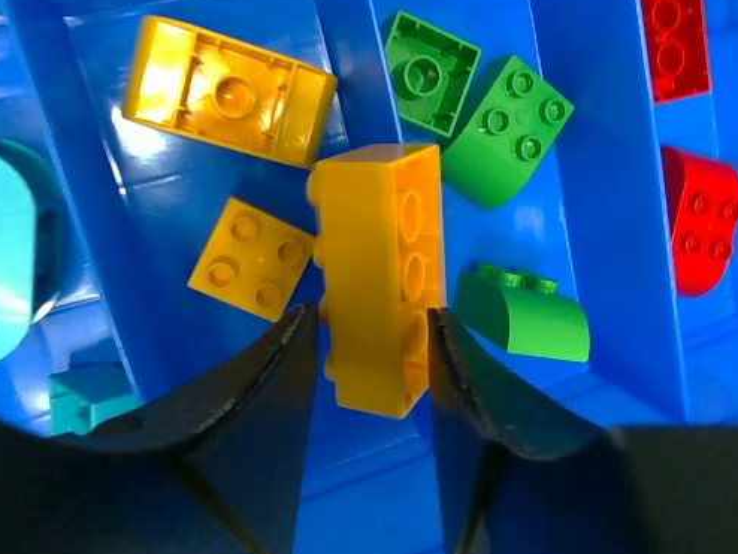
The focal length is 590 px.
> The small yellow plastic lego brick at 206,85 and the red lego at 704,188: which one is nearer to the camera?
The small yellow plastic lego brick
